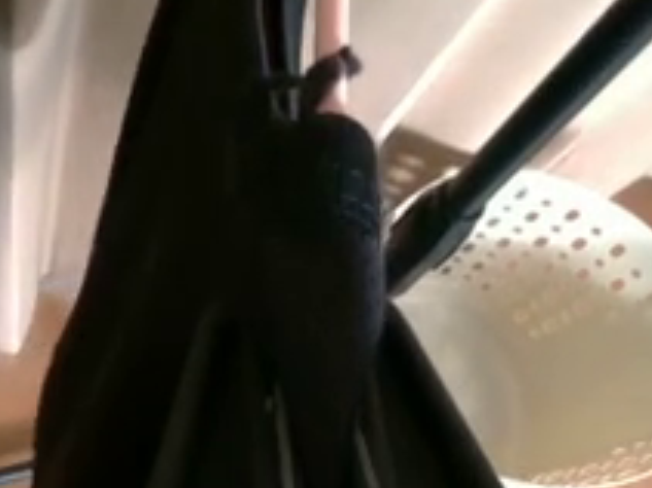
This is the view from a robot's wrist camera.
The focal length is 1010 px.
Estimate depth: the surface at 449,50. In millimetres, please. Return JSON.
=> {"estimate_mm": 888}
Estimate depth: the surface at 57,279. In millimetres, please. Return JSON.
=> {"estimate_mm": 1208}
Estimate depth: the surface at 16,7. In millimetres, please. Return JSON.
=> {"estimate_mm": 602}
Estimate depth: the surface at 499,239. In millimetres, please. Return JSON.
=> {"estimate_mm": 1314}
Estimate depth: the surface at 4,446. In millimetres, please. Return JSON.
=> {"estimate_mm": 1159}
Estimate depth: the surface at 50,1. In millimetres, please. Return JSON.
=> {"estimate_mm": 622}
